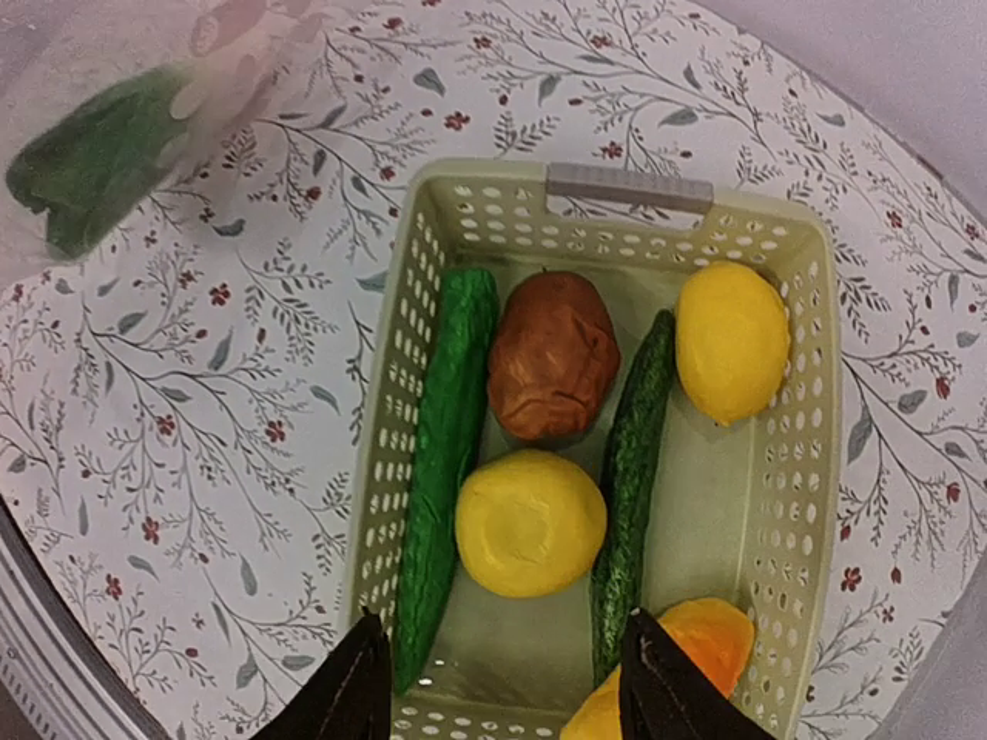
Does a band rising from the image's bottom edge touch the yellow fruit at <529, 512> before it touches the cucumber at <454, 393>? -> Yes
In image coordinates where y increases downward, which object has the smaller y value: the yellow fruit at <529, 512> or the cucumber? -> The cucumber
